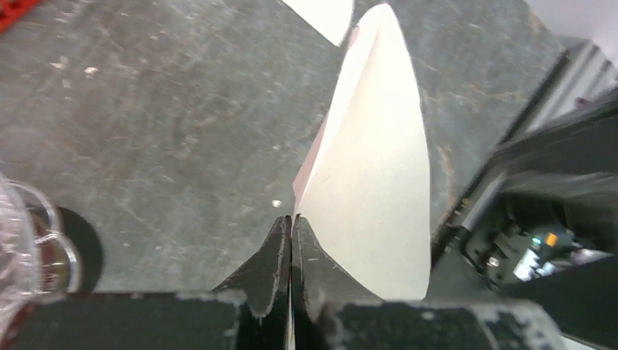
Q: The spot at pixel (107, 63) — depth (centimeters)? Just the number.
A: 32.9
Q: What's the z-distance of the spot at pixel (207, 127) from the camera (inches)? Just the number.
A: 13.8
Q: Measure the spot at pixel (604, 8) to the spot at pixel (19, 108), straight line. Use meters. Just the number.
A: 0.707
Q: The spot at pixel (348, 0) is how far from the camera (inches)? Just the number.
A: 17.0
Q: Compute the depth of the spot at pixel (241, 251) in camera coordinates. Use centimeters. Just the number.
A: 34.2
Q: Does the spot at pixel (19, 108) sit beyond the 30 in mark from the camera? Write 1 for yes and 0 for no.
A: 0
